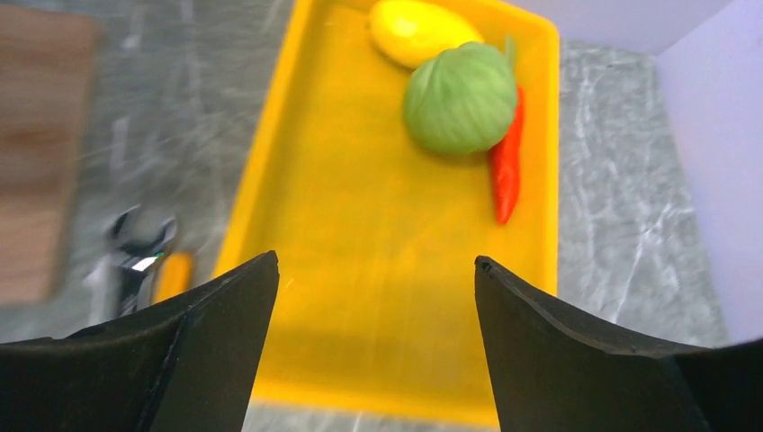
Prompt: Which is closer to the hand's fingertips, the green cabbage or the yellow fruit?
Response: The green cabbage

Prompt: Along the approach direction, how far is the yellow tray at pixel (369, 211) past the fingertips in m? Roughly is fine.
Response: 0.14 meters

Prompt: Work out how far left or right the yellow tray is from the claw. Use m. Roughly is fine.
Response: 0.01 meters left

